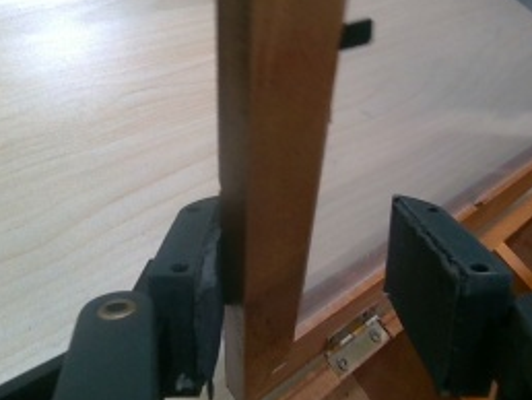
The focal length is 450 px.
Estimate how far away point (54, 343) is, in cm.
16.5
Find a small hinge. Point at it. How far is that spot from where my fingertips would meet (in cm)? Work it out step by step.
Where the fingertips would meet: at (302, 234), depth ≈ 11.4 cm
Small hinge: at (361, 339), depth ≈ 14.3 cm
Ahead = object depth − fingertip depth = 14.3 − 11.4 = 2.9 cm
Right of the fingertips ≈ 2.2 cm
Down from the fingertips ≈ 3.6 cm
Straight-line distance = √(ahead² + right² + down²) = √(2.9² + 2.2² + 3.6²) = 5.1 cm
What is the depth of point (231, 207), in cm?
7.6
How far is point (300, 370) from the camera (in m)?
0.14
